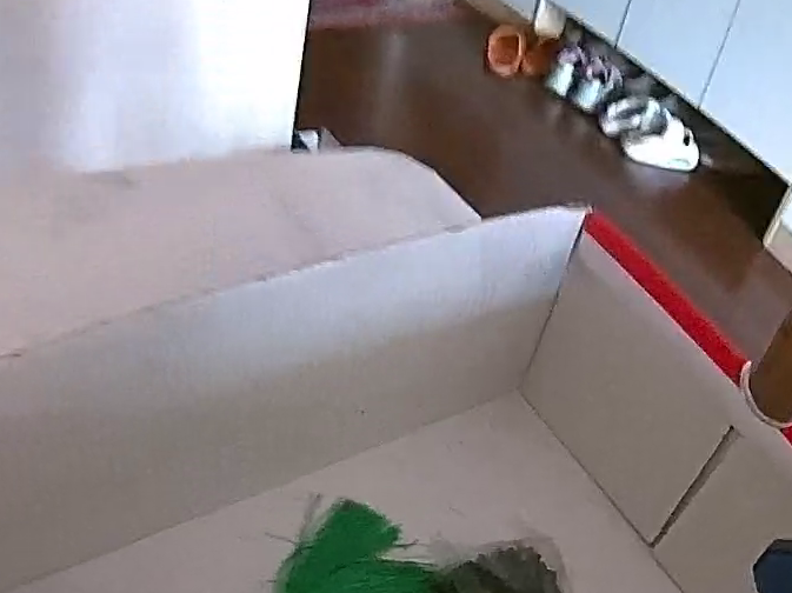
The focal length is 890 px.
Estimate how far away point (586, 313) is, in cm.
35.3
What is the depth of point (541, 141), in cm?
211.7
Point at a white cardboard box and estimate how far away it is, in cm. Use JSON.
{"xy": [491, 381], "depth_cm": 39.4}
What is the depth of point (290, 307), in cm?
29.2
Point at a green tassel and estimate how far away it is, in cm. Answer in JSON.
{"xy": [341, 584], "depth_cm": 33.0}
